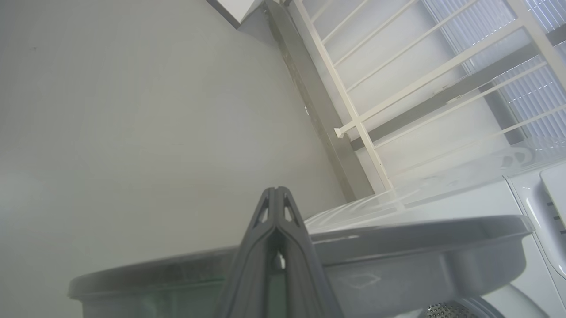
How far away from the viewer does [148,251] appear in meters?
0.517

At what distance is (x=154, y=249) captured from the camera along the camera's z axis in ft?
1.728
